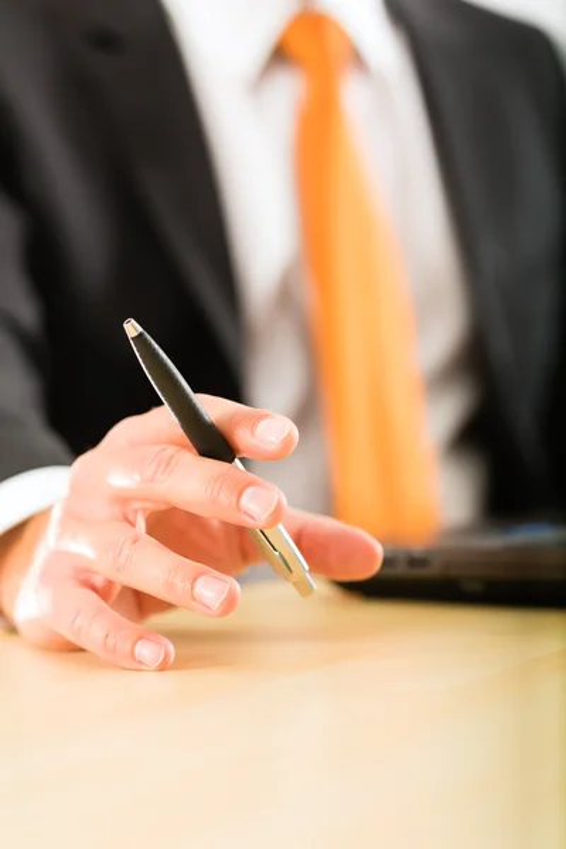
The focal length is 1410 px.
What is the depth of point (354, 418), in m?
0.90
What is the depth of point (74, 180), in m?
0.79
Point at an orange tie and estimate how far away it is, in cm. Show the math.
Pixel: (357, 310)
Endpoints: (306, 13), (399, 539)
Span in pixels = √((399 − 306)² + (539 − 13)²) = 534 px
Physical span ≈ 35.8 cm
Distance = focal length × physical span ÷ span in pixels = 1410 × 35.8 ÷ 534 = 94.5 cm
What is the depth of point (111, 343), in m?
0.73
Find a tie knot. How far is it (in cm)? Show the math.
Pixel: (316, 41)
Endpoints: (285, 31), (351, 54)
Span in pixels = √((351 − 285)² + (54 − 31)²) = 70 px
Physical span ≈ 4.5 cm
Distance = focal length × physical span ÷ span in pixels = 1410 × 4.5 ÷ 70 = 90.6 cm
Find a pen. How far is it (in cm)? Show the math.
Pixel: (215, 449)
Endpoints: (128, 319), (309, 593)
Span in pixels = √((309 − 128)² + (593 − 319)²) = 328 px
Physical span ≈ 15.0 cm
Distance = focal length × physical span ÷ span in pixels = 1410 × 15.0 ÷ 328 = 64.5 cm
